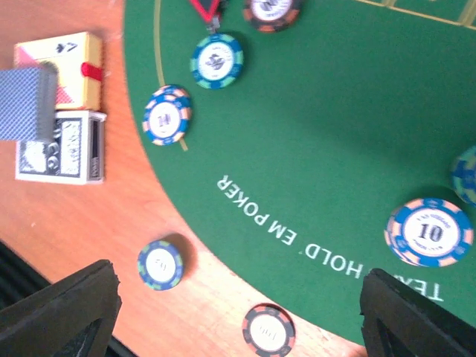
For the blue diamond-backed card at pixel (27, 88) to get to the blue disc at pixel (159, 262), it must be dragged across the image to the right.
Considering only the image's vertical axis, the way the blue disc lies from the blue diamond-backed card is down.
